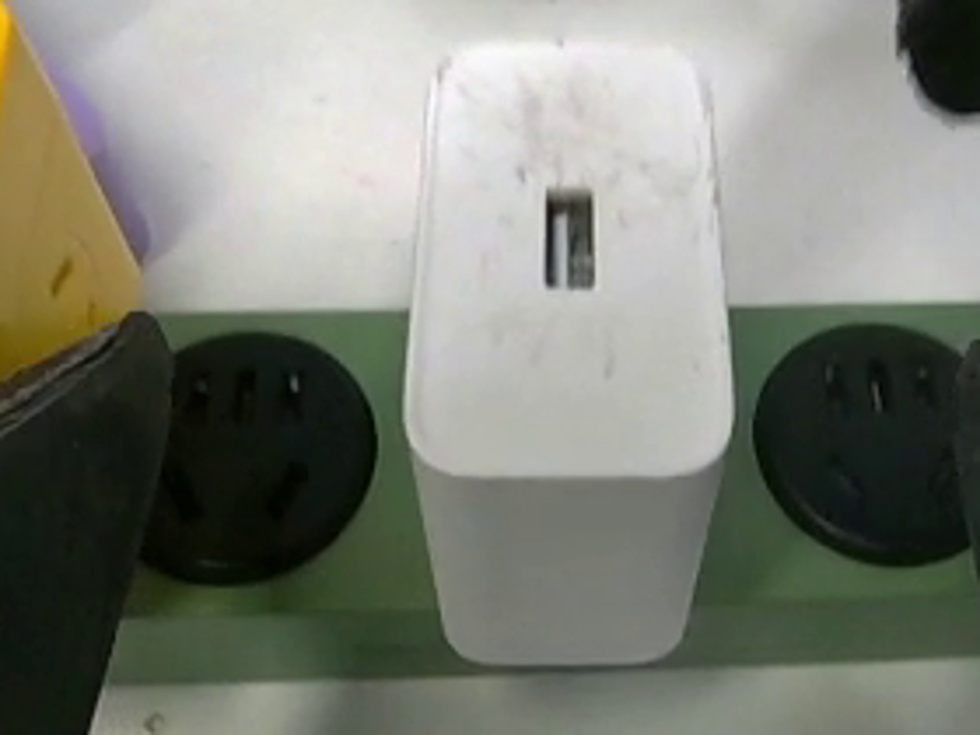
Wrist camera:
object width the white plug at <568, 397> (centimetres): 3.1
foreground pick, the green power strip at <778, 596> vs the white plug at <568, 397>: white plug
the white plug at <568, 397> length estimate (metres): 0.073
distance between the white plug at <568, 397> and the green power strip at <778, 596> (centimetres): 6.6
